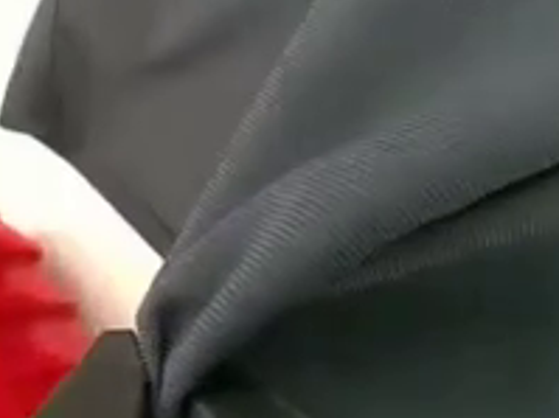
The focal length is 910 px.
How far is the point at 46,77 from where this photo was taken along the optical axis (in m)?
0.374

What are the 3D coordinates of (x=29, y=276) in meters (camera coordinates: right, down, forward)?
(-0.111, 0.030, 0.395)

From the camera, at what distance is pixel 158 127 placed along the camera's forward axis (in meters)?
0.356

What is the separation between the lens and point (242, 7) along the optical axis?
331mm

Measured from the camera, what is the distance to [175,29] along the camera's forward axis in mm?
345

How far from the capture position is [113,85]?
1.194 ft

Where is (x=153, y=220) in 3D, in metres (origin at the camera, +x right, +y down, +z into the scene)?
(-0.050, 0.004, 0.360)

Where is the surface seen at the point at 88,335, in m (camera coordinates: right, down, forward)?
(-0.084, 0.056, 0.392)

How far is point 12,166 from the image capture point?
42.7 cm

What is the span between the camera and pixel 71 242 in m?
0.401

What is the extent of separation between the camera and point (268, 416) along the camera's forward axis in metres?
0.083

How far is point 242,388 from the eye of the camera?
0.090m
